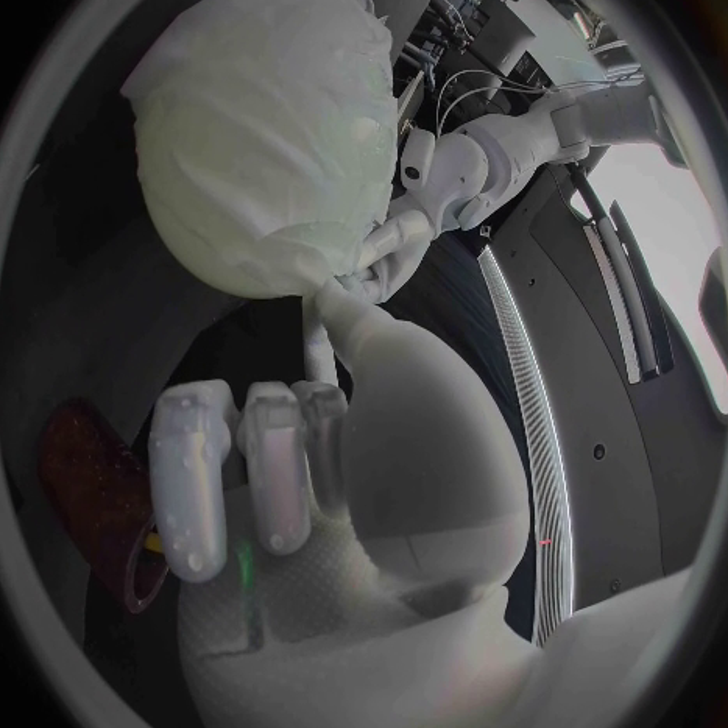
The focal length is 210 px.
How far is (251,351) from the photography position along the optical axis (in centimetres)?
54.5

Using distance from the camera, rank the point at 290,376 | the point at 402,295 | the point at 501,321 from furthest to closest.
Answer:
1. the point at 501,321
2. the point at 402,295
3. the point at 290,376

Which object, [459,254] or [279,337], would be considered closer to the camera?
[279,337]

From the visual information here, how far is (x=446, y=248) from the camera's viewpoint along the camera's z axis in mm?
1789

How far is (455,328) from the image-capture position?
125.7cm

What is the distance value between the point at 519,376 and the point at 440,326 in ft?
2.73

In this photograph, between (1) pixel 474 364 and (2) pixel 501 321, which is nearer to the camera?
(1) pixel 474 364

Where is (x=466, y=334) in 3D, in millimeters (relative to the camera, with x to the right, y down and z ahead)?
(682, -156, 1296)

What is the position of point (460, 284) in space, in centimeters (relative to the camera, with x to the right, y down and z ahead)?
(80.2, -52.6, 159.4)

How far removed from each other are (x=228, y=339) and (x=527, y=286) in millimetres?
2198

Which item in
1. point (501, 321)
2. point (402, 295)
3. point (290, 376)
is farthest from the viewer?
point (501, 321)

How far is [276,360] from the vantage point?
57.3 cm

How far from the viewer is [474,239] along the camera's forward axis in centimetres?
224.3

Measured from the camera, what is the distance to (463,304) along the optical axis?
4.788ft

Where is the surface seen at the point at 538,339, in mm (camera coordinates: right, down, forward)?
(1359, -153, 1309)

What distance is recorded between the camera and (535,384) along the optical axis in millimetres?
1227

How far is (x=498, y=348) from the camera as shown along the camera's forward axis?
1502 millimetres

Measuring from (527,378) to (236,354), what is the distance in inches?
69.66

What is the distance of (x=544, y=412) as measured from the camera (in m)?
1.10

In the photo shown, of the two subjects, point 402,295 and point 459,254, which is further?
point 459,254

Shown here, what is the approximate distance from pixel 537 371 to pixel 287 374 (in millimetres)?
1632

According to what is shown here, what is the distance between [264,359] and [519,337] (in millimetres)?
1843

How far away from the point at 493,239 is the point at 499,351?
143.9cm
